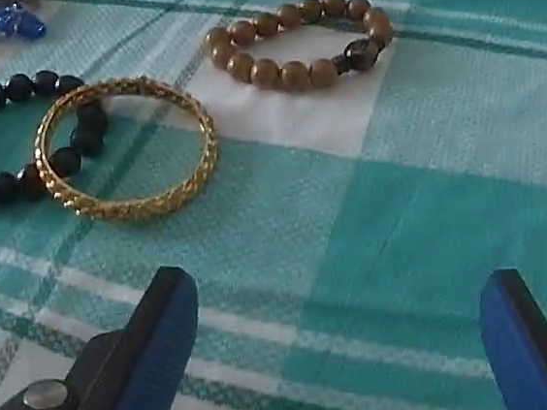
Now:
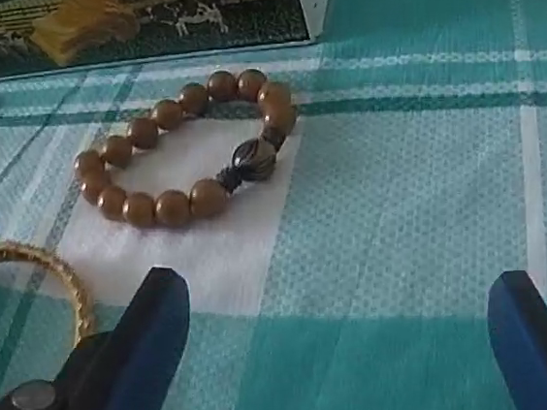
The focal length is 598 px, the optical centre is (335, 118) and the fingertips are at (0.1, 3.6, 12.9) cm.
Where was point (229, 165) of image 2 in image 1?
[342, 54]
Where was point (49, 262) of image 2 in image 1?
[181, 97]
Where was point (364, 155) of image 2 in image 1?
[442, 69]
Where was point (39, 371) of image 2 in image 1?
[158, 181]
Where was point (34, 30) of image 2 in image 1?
out of view
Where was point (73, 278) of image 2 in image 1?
[202, 110]
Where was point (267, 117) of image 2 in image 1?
[371, 30]
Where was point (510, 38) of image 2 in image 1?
out of view
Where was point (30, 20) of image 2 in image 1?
out of view
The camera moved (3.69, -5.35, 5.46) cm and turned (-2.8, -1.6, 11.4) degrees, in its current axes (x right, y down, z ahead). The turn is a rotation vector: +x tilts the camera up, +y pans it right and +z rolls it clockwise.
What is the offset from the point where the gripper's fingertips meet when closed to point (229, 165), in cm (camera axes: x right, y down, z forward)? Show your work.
Same point in image 1: (342, 54)
Lens distortion: small
With the camera's turn undone = (342, 54) rotated by (2.8, 1.6, -11.4) degrees = (343, 23)
Shift in y = 23 - 165 = -142 px
Pixels from centre = 23 - 118 = -95 px
Depth = (focal length · move down - pixels from centre · move ahead) / shift = (598 · (-5.35) - (-95) · 5.46) / (-142) = (-3199.3 - (-518.7)) / (-142) = -2680.6 / (-142) = 18.9 cm
Right of the camera = (x - centre x) · depth / focal length = (229 - 335) · 18.9 / 598 = -3.4 cm
Down from the camera = (y - centre y) · depth / focal length = (165 - 118) · 18.9 / 598 = 1.5 cm
Offset = (right, down, depth) - fingertips = (-3.4, 1.5, 18.9) - (0.1, 3.6, 12.9) = (-3.5, -2.1, 6.0) cm
Between the fingers? no
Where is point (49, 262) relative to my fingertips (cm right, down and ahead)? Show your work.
Same point in image 1: (181, 97)
Lens distortion: too large to triangulate
Depth by eye ≈ 17.0 cm
Right of the camera ≈ -9.0 cm
Down from the camera ≈ 4.5 cm
Offset = (right, down, depth) - fingertips = (-9.0, 4.5, 17.0) - (0.1, 3.6, 12.9) = (-9.1, 0.9, 4.1) cm
Between the fingers? no
